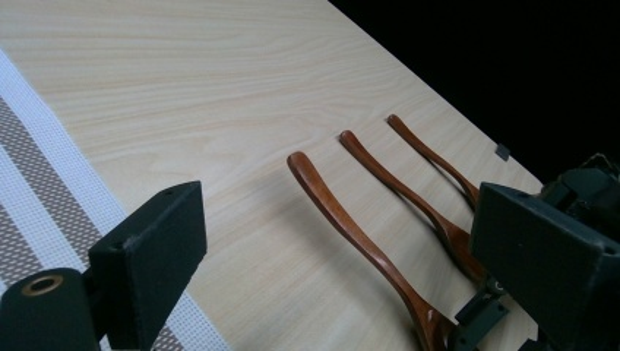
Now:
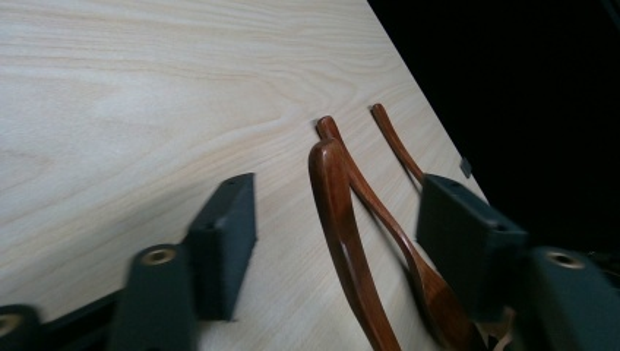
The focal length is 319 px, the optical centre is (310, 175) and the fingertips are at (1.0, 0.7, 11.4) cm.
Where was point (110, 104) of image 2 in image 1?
[211, 146]
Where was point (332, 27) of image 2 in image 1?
[344, 69]
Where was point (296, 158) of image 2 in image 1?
[326, 161]
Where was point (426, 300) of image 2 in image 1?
[455, 251]
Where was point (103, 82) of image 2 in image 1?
[206, 136]
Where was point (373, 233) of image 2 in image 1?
[399, 206]
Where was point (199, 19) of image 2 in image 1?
[248, 91]
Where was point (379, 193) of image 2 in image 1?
[402, 179]
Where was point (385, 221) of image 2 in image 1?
[411, 198]
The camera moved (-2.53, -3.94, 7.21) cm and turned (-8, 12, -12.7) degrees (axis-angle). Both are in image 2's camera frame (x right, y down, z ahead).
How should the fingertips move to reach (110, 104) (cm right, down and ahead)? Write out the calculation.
Same point in image 1: (211, 146)
Lens distortion: small
With the camera's turn undone = (211, 146) rotated by (8, -12, 12.7) degrees = (143, 64)
Parallax in y = 64 − 104 = -40 px
Pixels from centre = 64 − 175 = -111 px
Depth = (focal length × move down − pixels from centre × move ahead) ÷ parallax = (319 × (-3.94) − (-111) × 7.21) ÷ (-40) = (-1256.86 − (-800.31)) ÷ (-40) = -456.55 ÷ (-40) = 11.4 cm
Right of the camera = (x − centre x) × depth ÷ focal length = (110 − 310) × 11.4 ÷ 319 = -7.1 cm
Down from the camera = (y − centre y) × depth ÷ focal length = (104 − 175) × 11.4 ÷ 319 = -2.5 cm
Offset = (right, down, depth) − fingertips = (-7.1, -2.5, 11.4) − (1.0, 0.7, 11.4) = (-8.1, -3.2, 0.0) cm
Between the fingers? no
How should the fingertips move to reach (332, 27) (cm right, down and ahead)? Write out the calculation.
Same point in image 1: (344, 69)
Lens distortion: small
With the camera's turn undone = (344, 69) rotated by (8, -12, 12.7) degrees = (306, 21)
Parallax in x = 306 − 332 = -26 px
Pixels from centre = 306 − 310 = -4 px
Depth = (focal length × move right − pixels from centre × move ahead) ÷ parallax = (319 × (-2.53) − (-4) × 7.21) ÷ (-26) = (-807.07 − (-28.84)) ÷ (-26) = -778.23 ÷ (-26) = 29.9 cm
Right of the camera ≈ 2.1 cm
Down from the camera ≈ -14.1 cm
Offset = (right, down, depth) − fingertips = (2.1, -14.1, 29.9) − (1.0, 0.7, 11.4) = (1.1, -14.8, 18.5) cm
Between the fingers? no
